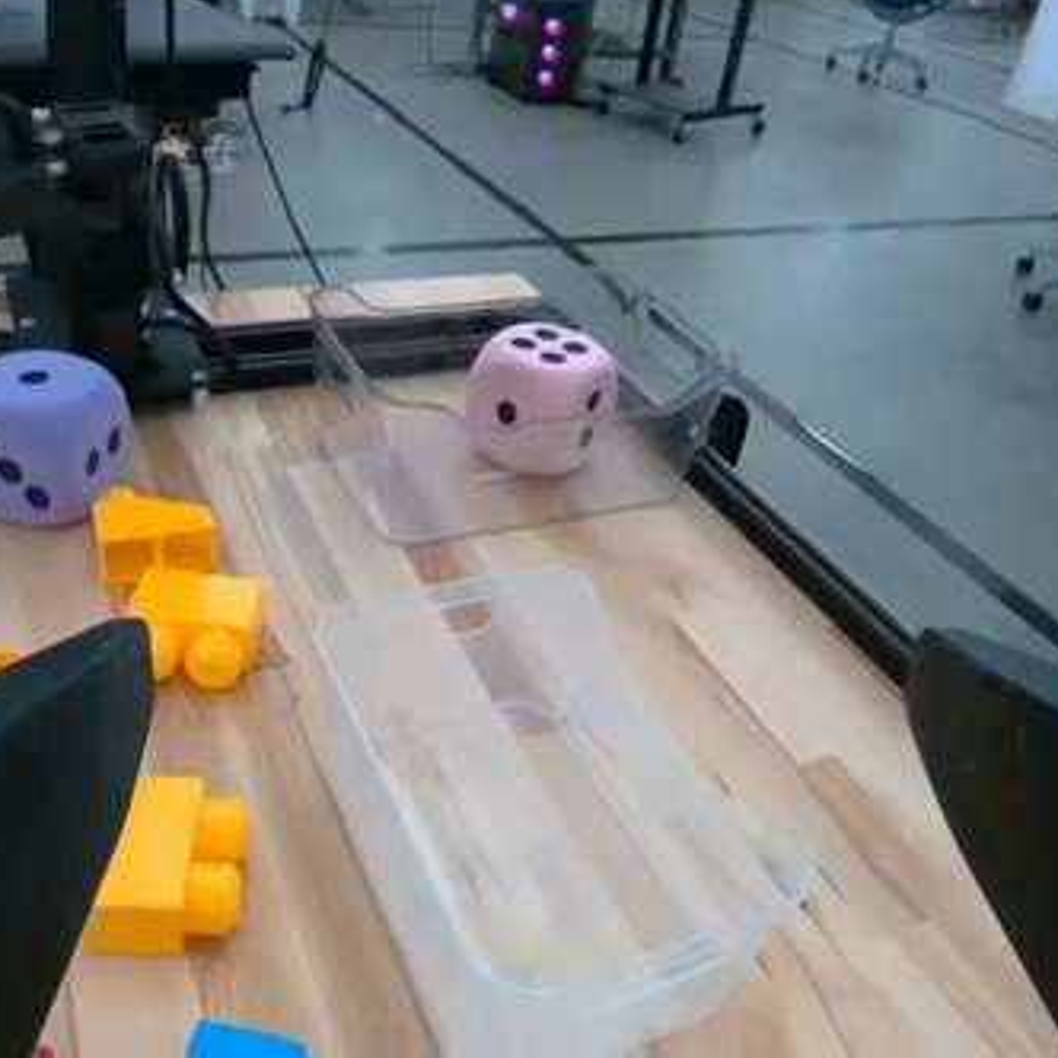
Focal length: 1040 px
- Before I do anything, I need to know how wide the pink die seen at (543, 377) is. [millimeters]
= 94
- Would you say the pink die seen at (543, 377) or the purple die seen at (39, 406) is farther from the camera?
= pink die
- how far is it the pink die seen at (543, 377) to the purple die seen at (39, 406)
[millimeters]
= 309
